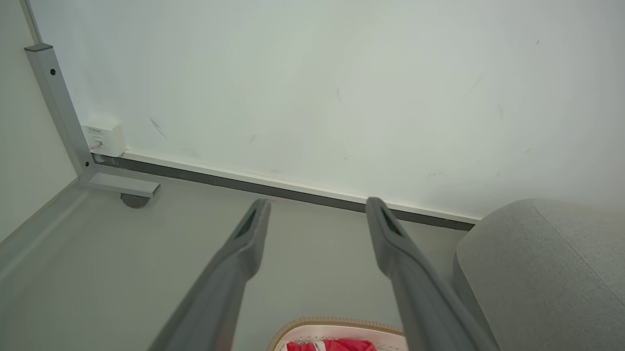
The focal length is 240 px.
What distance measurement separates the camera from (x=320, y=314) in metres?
0.541

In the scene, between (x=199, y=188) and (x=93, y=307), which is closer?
(x=93, y=307)

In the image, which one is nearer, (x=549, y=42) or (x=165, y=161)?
(x=549, y=42)

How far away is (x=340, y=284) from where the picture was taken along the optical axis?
2.002 ft

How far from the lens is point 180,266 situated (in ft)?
1.822

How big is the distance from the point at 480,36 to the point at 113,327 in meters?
0.965

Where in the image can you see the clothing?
(337,345)

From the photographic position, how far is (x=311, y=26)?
512mm

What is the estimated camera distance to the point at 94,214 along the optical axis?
607 mm

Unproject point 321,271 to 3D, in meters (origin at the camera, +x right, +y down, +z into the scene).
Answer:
(0.025, 0.225, 0.628)

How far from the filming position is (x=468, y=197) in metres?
0.791

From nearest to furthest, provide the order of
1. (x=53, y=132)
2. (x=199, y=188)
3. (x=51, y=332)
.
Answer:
(x=51, y=332) < (x=53, y=132) < (x=199, y=188)

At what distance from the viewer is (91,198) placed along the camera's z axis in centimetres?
63.9

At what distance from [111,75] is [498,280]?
1027 millimetres

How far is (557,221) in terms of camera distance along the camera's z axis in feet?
1.455

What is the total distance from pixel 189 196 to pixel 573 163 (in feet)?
3.880

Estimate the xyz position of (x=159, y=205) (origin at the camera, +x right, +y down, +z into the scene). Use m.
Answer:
(-0.436, 0.055, 0.676)

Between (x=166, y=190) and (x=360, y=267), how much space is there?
0.620 m
